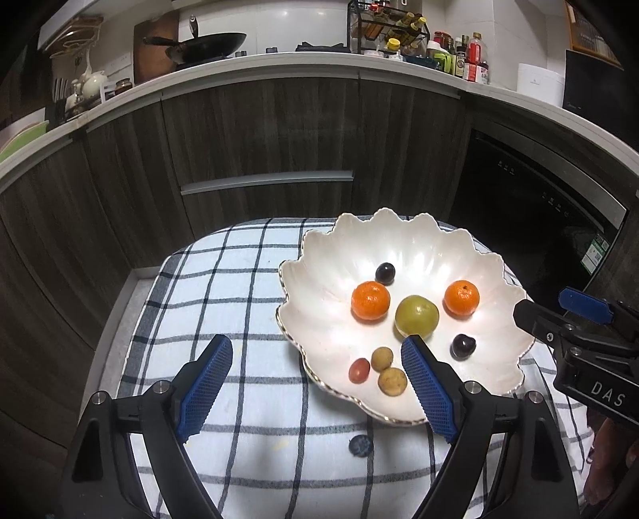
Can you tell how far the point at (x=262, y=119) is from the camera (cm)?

59.6 centimetres

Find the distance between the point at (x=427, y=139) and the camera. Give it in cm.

67.1 centimetres

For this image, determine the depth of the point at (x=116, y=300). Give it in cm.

76.0 centimetres

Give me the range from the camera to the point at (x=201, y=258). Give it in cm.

34.8 centimetres

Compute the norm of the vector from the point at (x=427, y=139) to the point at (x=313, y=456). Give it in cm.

86.6 centimetres

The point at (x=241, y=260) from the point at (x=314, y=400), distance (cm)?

22.3 centimetres

